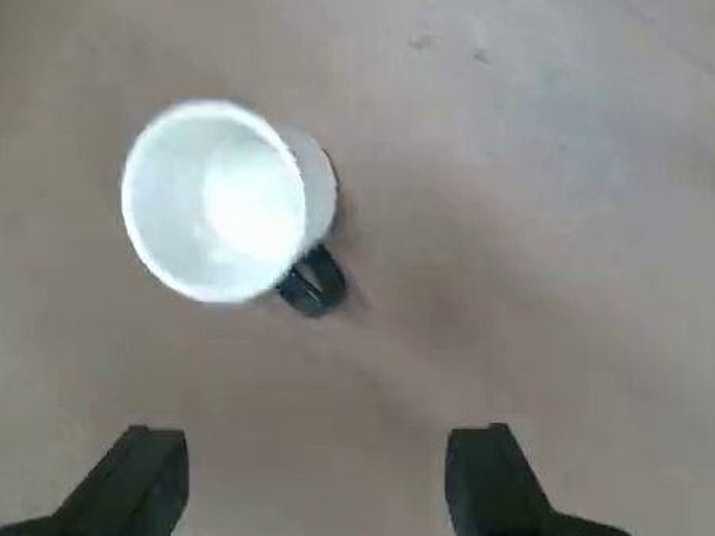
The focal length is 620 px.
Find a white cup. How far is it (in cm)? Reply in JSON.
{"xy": [230, 197], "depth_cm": 36.7}
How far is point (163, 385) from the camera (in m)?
0.42
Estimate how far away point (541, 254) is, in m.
0.35
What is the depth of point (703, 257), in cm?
33.7
